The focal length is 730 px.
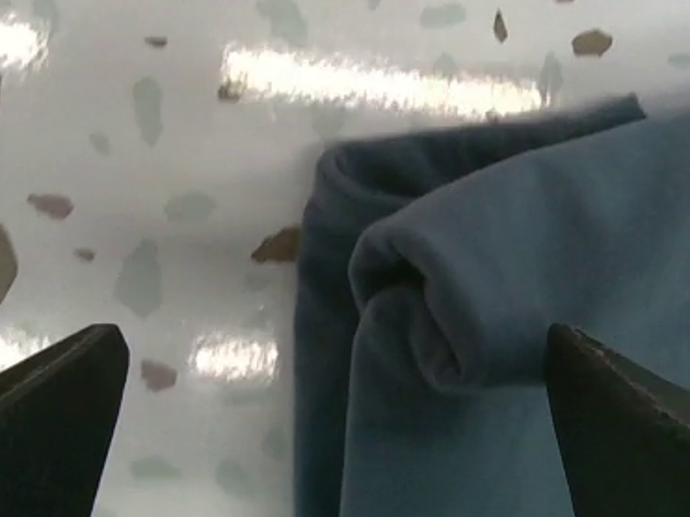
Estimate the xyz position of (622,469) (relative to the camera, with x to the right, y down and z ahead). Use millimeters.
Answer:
(40, 31, 105)

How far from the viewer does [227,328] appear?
0.21 m

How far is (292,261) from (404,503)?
7.4 centimetres

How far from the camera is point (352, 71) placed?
0.20 m

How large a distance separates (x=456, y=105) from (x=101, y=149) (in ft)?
0.33

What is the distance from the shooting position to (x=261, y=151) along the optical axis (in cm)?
20.4

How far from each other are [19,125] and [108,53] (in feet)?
0.10

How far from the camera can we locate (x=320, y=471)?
0.723 ft

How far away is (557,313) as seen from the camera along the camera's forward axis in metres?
0.17

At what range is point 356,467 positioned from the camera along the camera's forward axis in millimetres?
173

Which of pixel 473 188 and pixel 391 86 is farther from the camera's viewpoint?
pixel 391 86

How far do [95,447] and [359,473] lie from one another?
6.4 cm

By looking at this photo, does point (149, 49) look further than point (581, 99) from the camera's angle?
No

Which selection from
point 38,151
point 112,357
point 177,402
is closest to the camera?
point 112,357

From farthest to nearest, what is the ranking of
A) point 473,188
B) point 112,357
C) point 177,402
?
point 177,402 > point 473,188 > point 112,357

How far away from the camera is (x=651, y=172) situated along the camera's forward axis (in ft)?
0.60

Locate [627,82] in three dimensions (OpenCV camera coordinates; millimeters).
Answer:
(90, -56, 224)

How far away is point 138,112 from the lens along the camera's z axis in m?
0.19

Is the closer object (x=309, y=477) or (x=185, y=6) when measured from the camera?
(x=185, y=6)

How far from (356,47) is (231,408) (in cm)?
11.1

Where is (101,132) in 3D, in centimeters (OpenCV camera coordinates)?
(-6.5, -3.3, 19.3)

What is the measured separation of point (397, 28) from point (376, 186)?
0.05 meters

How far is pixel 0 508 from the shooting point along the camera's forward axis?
10.1 centimetres
